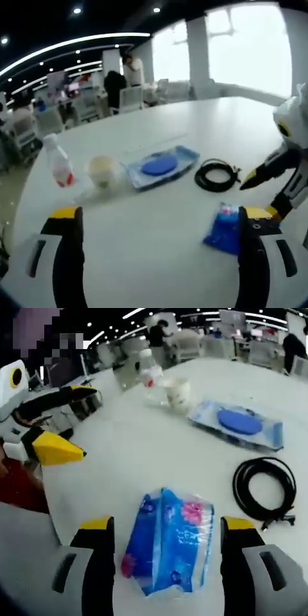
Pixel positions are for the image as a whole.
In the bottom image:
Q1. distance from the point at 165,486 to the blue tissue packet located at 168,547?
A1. 3.7 inches.

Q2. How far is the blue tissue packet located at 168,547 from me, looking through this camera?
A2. 5.3 inches.

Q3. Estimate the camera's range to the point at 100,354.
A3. 134.7 inches.

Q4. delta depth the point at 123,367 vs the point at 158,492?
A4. 147.4 inches.

